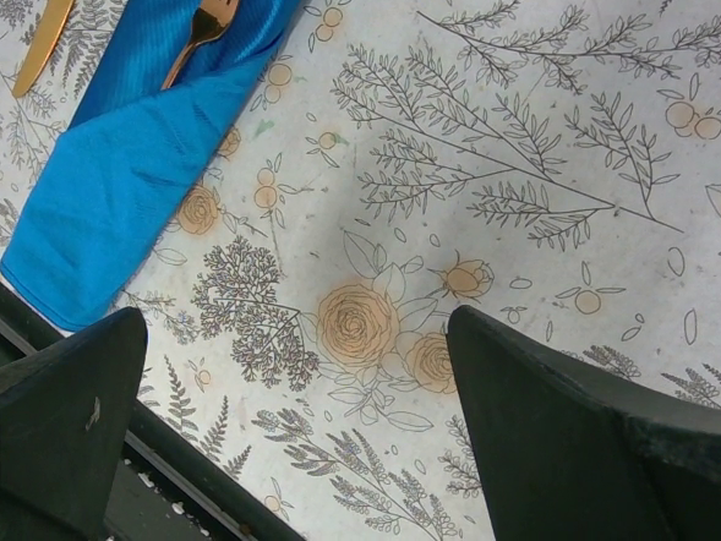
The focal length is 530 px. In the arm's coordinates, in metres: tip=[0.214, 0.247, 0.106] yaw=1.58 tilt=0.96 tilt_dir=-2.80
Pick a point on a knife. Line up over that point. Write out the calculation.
Knife: at (47, 39)
Where the gripper would land: (394, 293)
Gap right in the picture ≈ -0.219 m
Gap up in the picture ≈ 0.155 m
Picture right, in the arm's axes = (cos(yaw), sin(yaw)) = (cos(1.58), sin(1.58)) = (-0.009, 1.000)
Picture up, in the arm's axes = (-sin(yaw), cos(yaw)) = (-1.000, -0.009)
Move = gap right × picture right + gap up × picture up = -0.219 × (-0.009, 1.000) + 0.155 × (-1.000, -0.009) = (-0.153, -0.220) m
Target = tip + move = (0.214, 0.247) + (-0.153, -0.220) = (0.061, 0.027) m
Distance to move = √((-0.153)² + (-0.220)²) = 0.268 m
Lined up before moving (within 0.02 m)? 0.268 ≥ 0.02, so no
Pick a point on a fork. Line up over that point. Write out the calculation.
Fork: at (212, 17)
Where the gripper would land: (394, 293)
Gap right in the picture ≈ -0.087 m
Gap up in the picture ≈ 0.137 m
Picture right, in the arm's axes = (cos(yaw), sin(yaw)) = (cos(1.58), sin(1.58)) = (-0.009, 1.000)
Picture up, in the arm's axes = (-sin(yaw), cos(yaw)) = (-1.000, -0.009)
Move = gap right × picture right + gap up × picture up = -0.087 × (-0.009, 1.000) + 0.137 × (-1.000, -0.009) = (-0.136, -0.088) m
Target = tip + move = (0.214, 0.247) + (-0.136, -0.088) = (0.078, 0.159) m
Distance to move = √((-0.136)² + (-0.088)²) = 0.162 m
Lined up before moving (within 0.02 m)? 0.162 ≥ 0.02, so no
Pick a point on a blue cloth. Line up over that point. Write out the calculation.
Blue cloth: at (136, 146)
Where the gripper would land: (394, 293)
Gap right in the picture ≈ -0.128 m
Gap up in the picture ≈ 0.075 m
Picture right, in the arm's axes = (cos(yaw), sin(yaw)) = (cos(1.58), sin(1.58)) = (-0.009, 1.000)
Picture up, in the arm's axes = (-sin(yaw), cos(yaw)) = (-1.000, -0.009)
Move = gap right × picture right + gap up × picture up = -0.128 × (-0.009, 1.000) + 0.075 × (-1.000, -0.009) = (-0.074, -0.129) m
Target = tip + move = (0.214, 0.247) + (-0.074, -0.129) = (0.140, 0.118) m
Distance to move = √((-0.074)² + (-0.129)²) = 0.149 m
Lined up before moving (within 0.02 m)? 0.149 ≥ 0.02, so no
